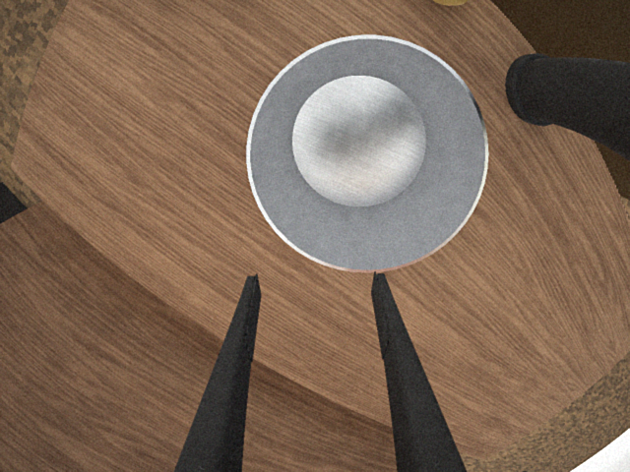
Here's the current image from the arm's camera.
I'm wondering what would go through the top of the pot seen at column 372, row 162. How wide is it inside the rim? approx. 0.19 m
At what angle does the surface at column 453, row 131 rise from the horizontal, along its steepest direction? approx. 78°
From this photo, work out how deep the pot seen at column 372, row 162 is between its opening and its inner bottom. approx. 0.11 m
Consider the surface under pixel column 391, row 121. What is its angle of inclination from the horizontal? approx. 0°
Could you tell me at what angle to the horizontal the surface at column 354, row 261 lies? approx. 87°
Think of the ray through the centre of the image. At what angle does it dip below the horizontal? approx. 65°
